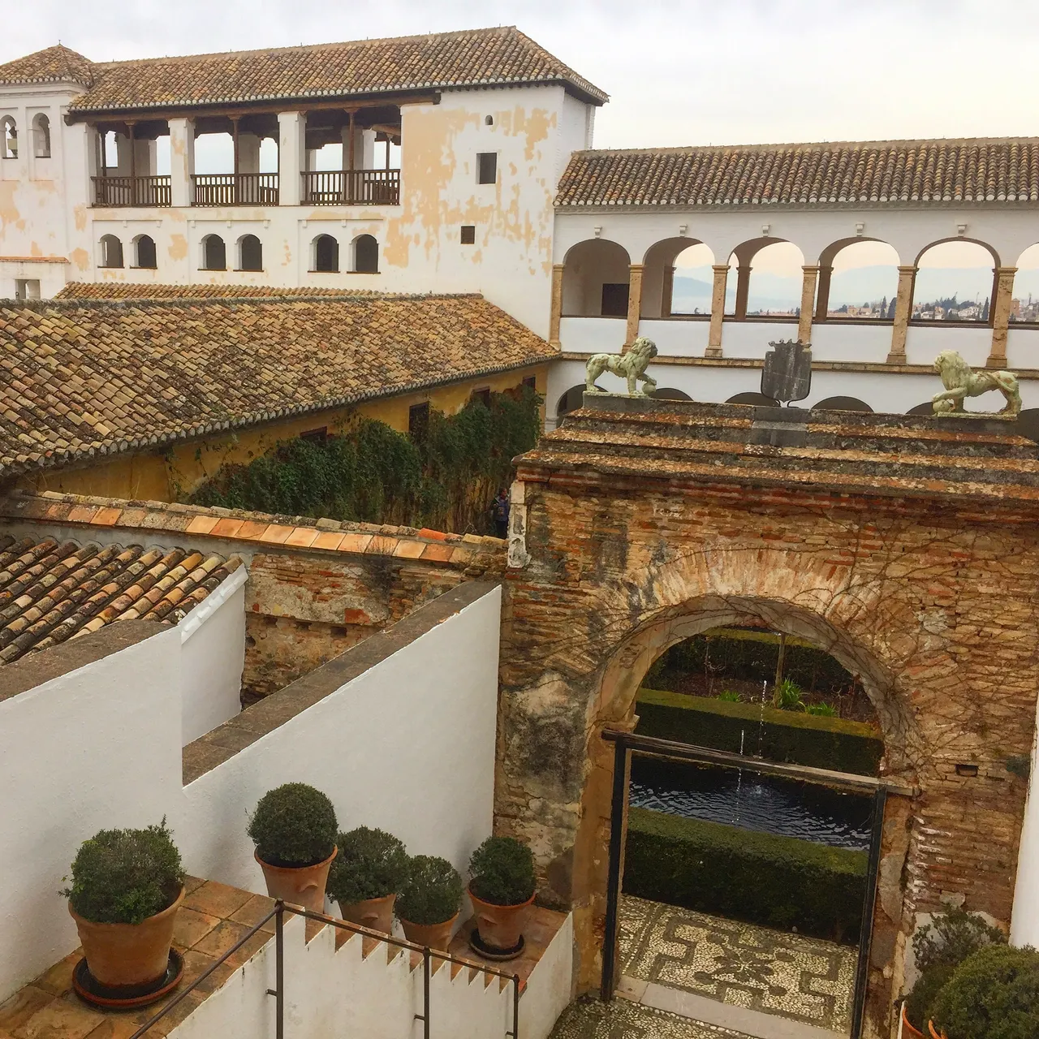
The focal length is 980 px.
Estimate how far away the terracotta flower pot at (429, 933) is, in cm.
597.3
